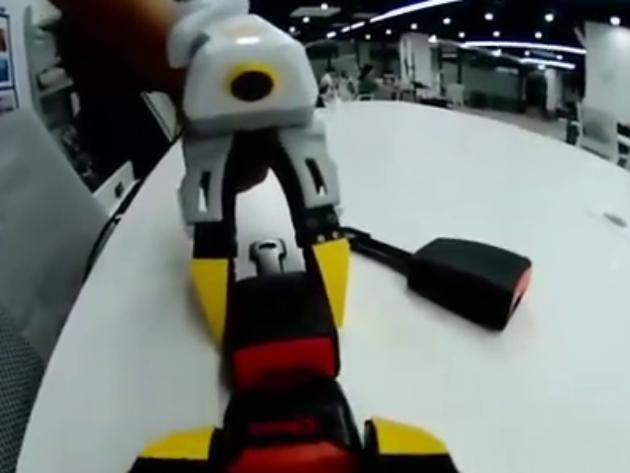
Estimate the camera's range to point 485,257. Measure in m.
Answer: Around 0.191 m.
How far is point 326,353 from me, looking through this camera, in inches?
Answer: Approximately 5.2 in.
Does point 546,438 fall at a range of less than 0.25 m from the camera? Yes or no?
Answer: Yes
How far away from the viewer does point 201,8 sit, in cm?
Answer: 15.2 cm.
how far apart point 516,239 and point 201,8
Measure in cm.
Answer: Somewhere around 30.8 cm.
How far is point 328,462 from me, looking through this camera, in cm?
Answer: It's 9.0 cm away.
